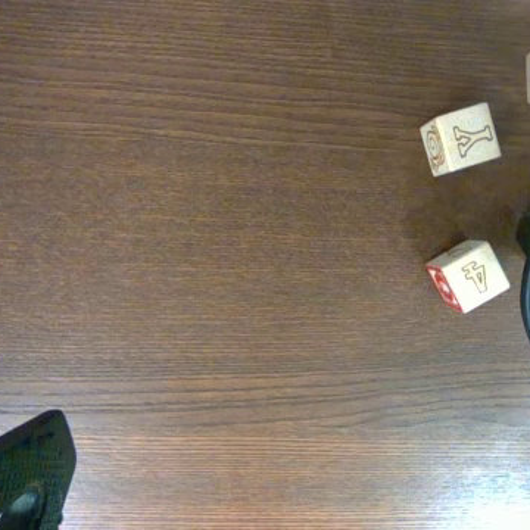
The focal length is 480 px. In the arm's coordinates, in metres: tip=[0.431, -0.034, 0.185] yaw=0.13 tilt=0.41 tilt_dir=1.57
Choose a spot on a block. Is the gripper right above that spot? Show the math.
Block: pixel (461, 140)
Spot straight below the gripper: (290, 307)
Gap right in the picture: about 0.091 m
Gap up in the picture: about 0.095 m
Picture right, in the arm's axes = (cos(yaw), sin(yaw)) = (cos(0.13), sin(0.13)) = (0.992, 0.130)
Picture up, in the arm's axes = (-sin(yaw), cos(yaw)) = (-0.130, 0.992)
Move = gap right * picture right + gap up * picture up = 0.091 * (0.992, 0.130) + 0.095 * (-0.130, 0.992) = (0.078, 0.106) m
Goal = tip + move = (0.431, -0.034) + (0.078, 0.106) = (0.509, 0.072) m
Length of the move = sqrt(0.078^2 + 0.106^2) = 0.132 m
Lined up (within 0.02 m)? 0.132 >= 0.02, so no
